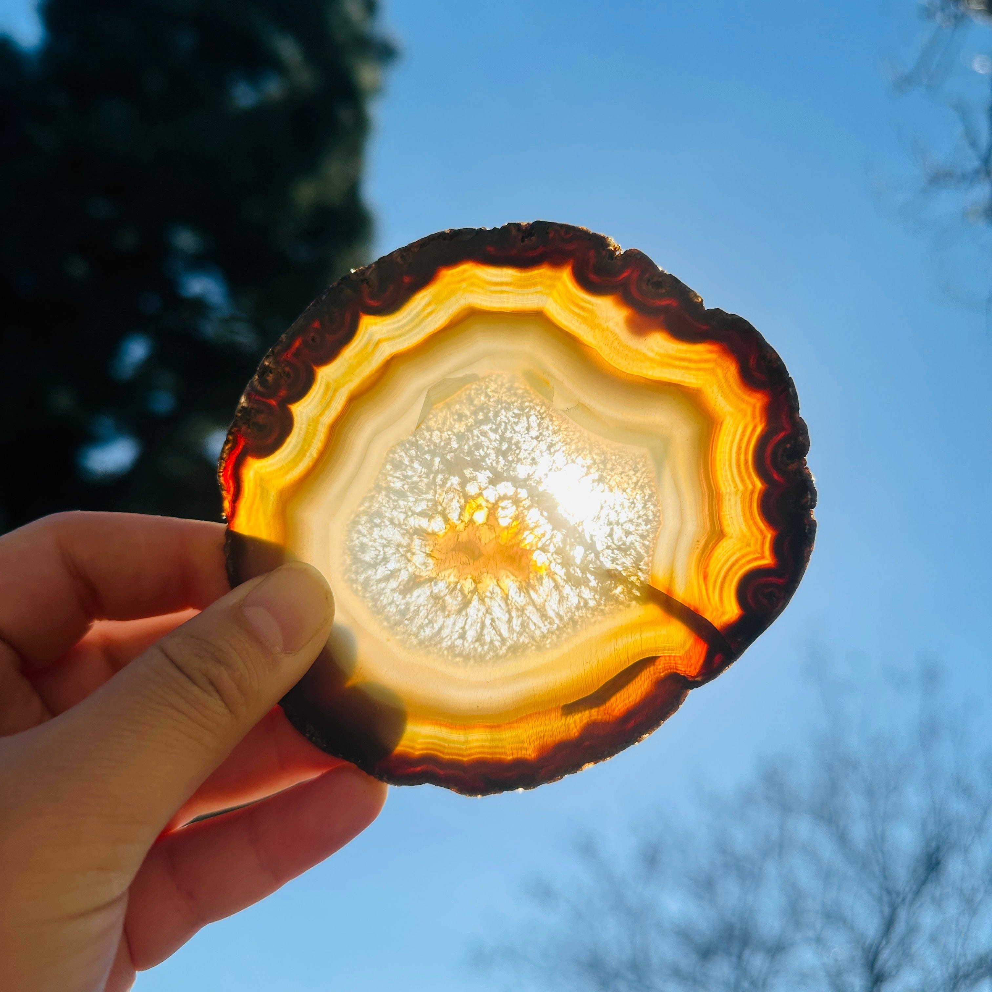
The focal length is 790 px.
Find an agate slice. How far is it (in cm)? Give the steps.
Location: (518, 501)
Edges: (235, 580), (786, 372)
Size in pixels = √((786 - 235)² + (580 - 372)²) = 589 px
Physical size ≈ 10.2 cm
Depth = focal length × physical size / size in pixels = 790 × 10.2 / 589 = 13.7 cm
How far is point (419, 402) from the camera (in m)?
0.137
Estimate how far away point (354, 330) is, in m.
0.132
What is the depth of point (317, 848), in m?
0.176
